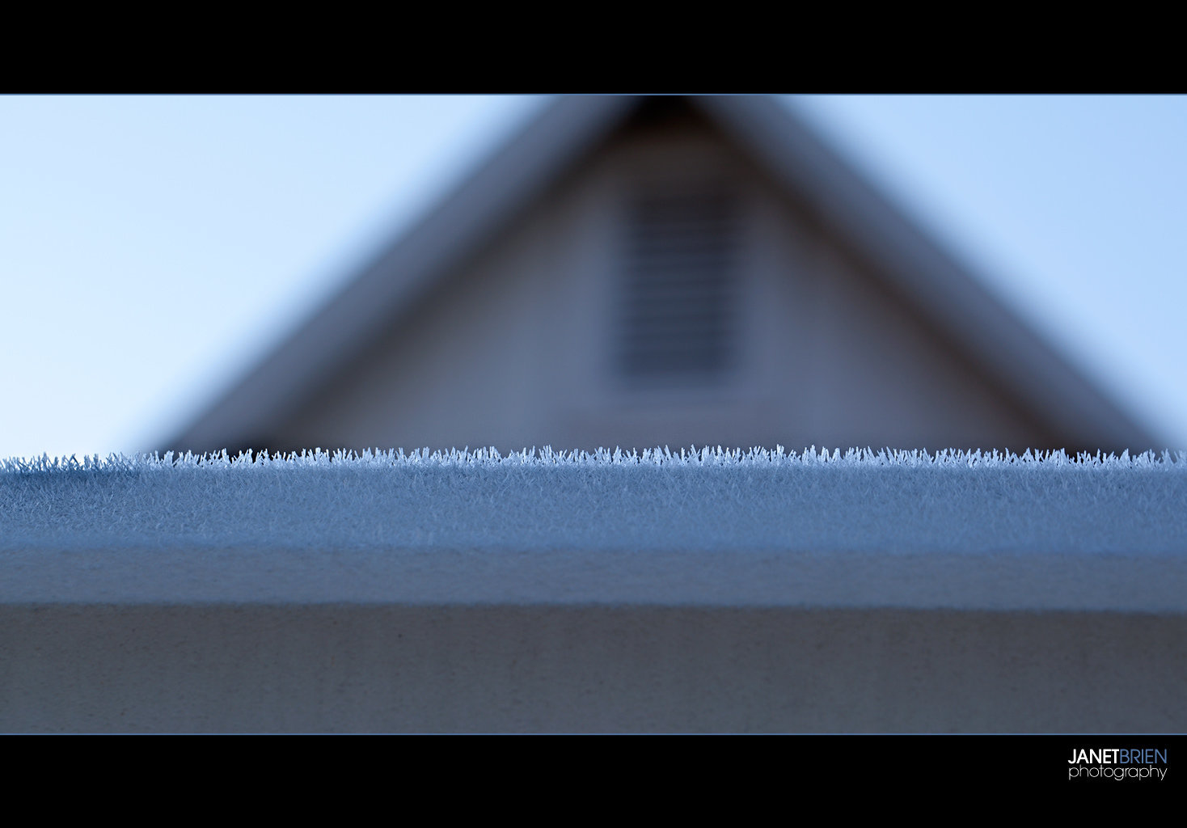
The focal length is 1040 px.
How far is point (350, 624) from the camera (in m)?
1.384
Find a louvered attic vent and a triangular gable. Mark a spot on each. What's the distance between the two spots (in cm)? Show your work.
Louvered attic vent: at (679, 289), depth ≈ 333.2 cm
Triangular gable: at (563, 153), depth ≈ 354.2 cm
Offset in the image plane ≈ 61.8 cm
Depth offset = 354.2 - 333.2 = 21.0 cm
Total distance = √(offset in the image plane² + depth offset²) = √(61.8² + 21.0²) = 65.3 cm
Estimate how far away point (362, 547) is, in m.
1.392
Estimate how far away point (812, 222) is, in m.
3.587
